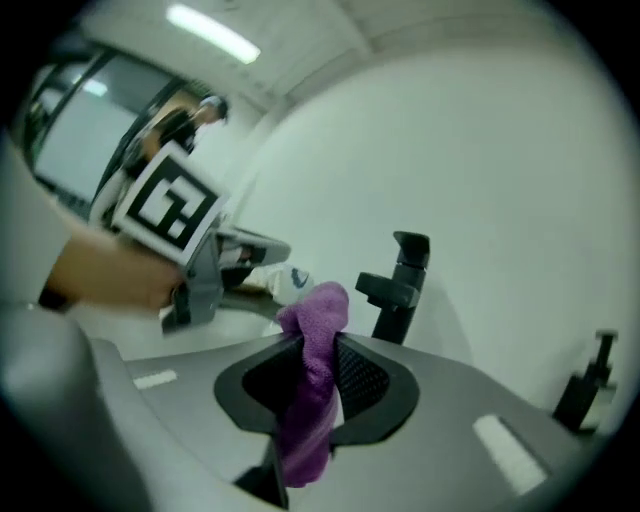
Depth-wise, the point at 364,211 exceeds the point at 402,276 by 0.154 meters.
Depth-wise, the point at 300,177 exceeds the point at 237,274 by 0.402 meters.
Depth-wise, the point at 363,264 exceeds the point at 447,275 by 0.107 meters.
